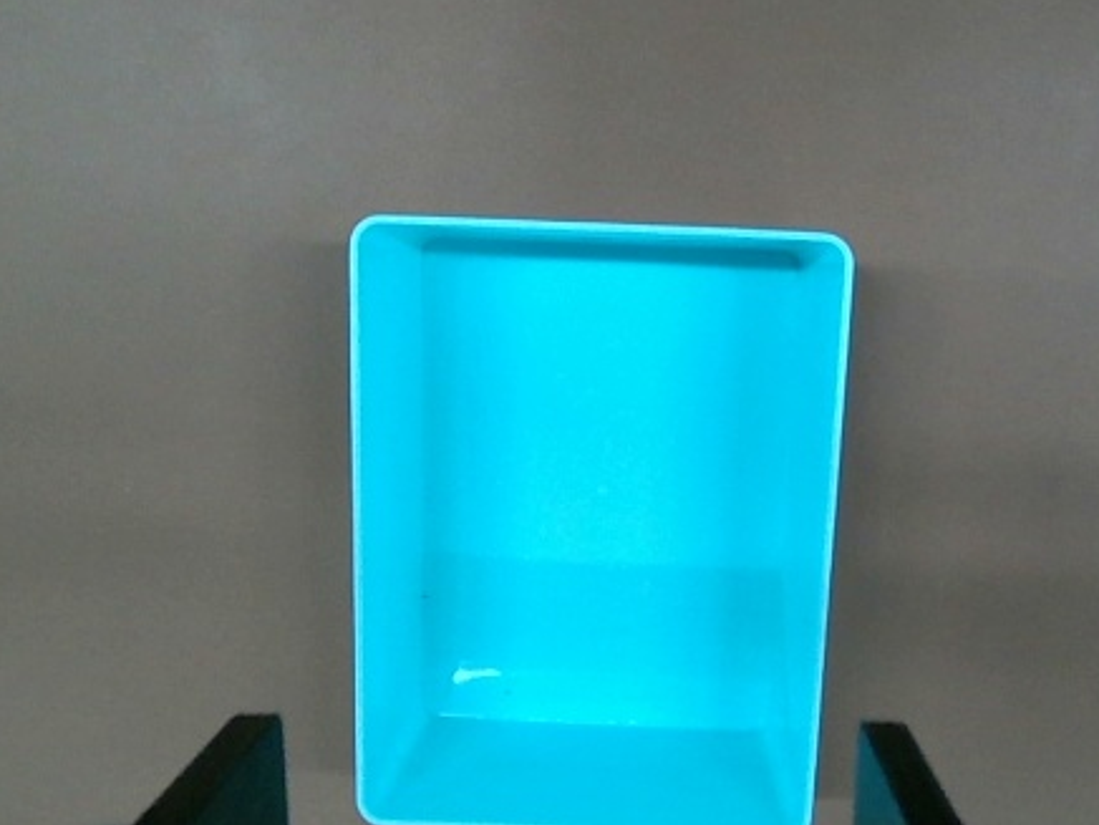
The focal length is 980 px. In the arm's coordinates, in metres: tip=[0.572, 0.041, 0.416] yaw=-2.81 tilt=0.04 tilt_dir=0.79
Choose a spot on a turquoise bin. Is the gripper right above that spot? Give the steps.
Turquoise bin: pixel (601, 407)
Going straight down, the gripper lands at: (642, 399)
Offset right in the image ≈ -0.024 m
Offset up in the image ≈ -0.005 m
Image right, in the arm's axes = (cos(yaw), sin(yaw)) = (cos(-2.81), sin(-2.81)) = (-0.946, -0.326)
Image up, in the arm's axes = (-sin(yaw), cos(yaw)) = (0.326, -0.946)
Move = offset right × image right + offset up × image up = -0.024 × (-0.946, -0.326) + (-0.005) × (0.326, -0.946) = (0.021, 0.013) m
Target = tip + move = (0.572, 0.041) + (0.021, 0.013) = (0.593, 0.054) m
Length of the move = √(0.021² + 0.013²) = 0.025 m
Lined up (within 0.02 m)? 0.025 ≥ 0.02, so no
